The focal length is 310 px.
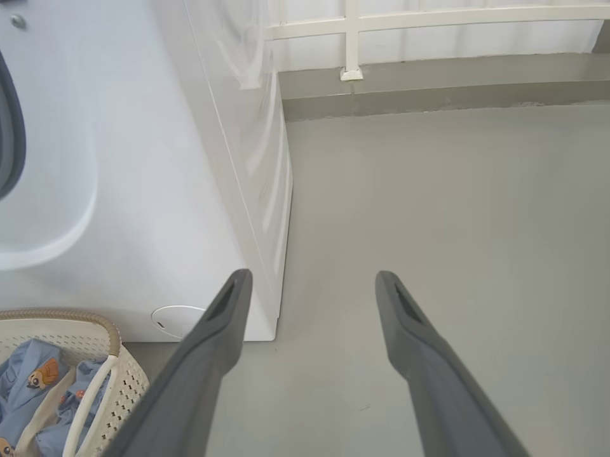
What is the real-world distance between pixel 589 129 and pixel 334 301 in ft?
2.715

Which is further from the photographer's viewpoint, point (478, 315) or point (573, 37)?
point (573, 37)

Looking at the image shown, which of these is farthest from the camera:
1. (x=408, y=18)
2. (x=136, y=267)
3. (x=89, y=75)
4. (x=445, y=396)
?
(x=408, y=18)

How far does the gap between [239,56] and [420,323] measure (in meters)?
0.327

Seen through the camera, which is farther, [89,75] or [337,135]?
[337,135]

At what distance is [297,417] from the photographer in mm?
395

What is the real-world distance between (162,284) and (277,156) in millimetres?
274

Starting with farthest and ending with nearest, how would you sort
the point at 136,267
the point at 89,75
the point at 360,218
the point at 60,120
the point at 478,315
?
the point at 360,218 > the point at 478,315 > the point at 136,267 > the point at 60,120 > the point at 89,75

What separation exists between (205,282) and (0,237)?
0.742 feet

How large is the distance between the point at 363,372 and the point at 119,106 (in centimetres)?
40.6

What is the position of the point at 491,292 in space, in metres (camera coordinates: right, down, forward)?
(0.291, 0.100, 0.491)

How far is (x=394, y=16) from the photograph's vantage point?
2.816 feet

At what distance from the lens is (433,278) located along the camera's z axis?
519mm

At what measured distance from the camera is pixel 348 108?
0.934 metres

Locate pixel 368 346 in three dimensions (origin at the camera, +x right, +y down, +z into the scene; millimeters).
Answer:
(91, 168, 450)

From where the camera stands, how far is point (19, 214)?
0.303m

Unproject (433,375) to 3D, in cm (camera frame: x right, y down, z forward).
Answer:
(2.8, 3.2, 6.8)

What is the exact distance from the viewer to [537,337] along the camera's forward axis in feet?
1.421

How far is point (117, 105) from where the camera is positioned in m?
0.204

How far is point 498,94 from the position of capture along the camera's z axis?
2.919 ft

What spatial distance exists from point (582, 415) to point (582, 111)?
861 mm

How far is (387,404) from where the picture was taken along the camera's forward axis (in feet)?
1.296
